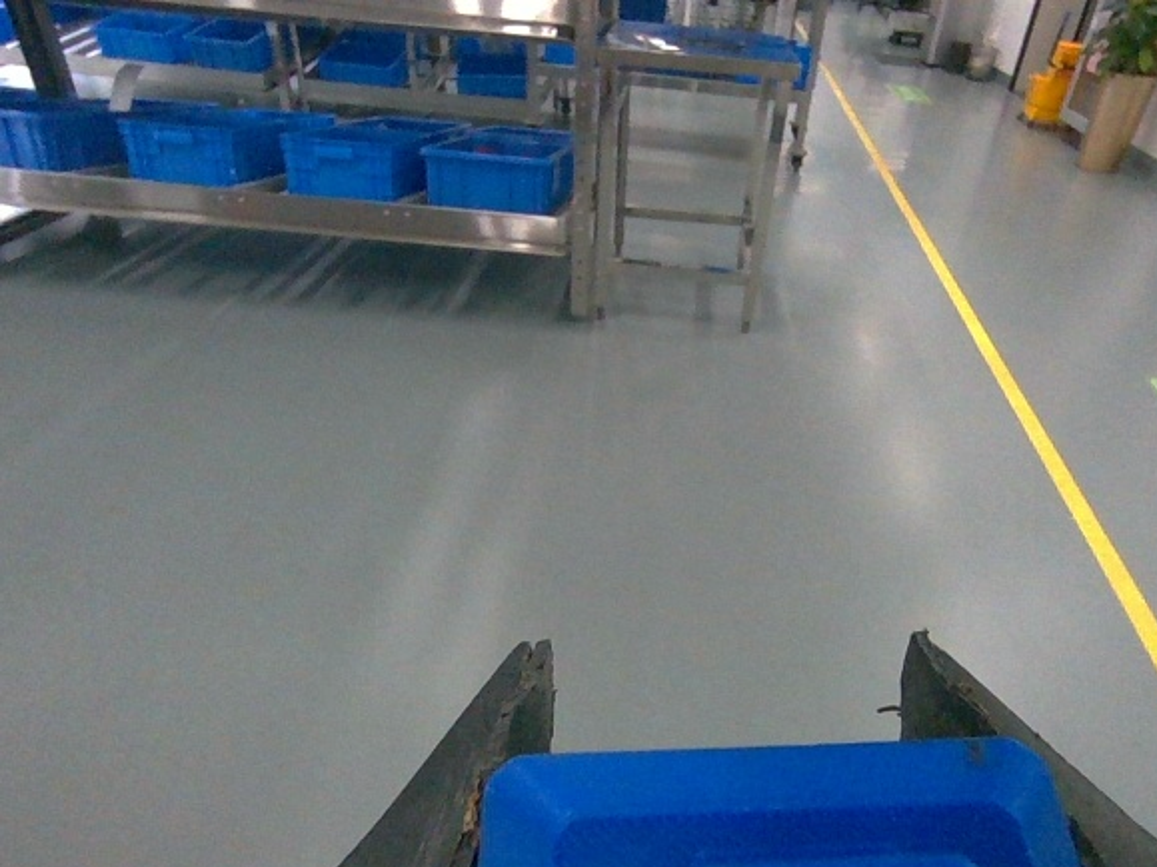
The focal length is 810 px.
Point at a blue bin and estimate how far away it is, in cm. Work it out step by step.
Position in the image: (876, 850)
Edges: (480, 849), (1072, 849)
Apparent size = 1072 - 480 = 592 px
Real size ≈ 4.7 cm
Distance from the camera = focal length · real size / apparent size = 810 · 4.7 / 592 = 6.4 cm
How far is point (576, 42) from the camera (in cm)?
203.3
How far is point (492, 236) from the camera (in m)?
2.25
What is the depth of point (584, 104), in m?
2.13
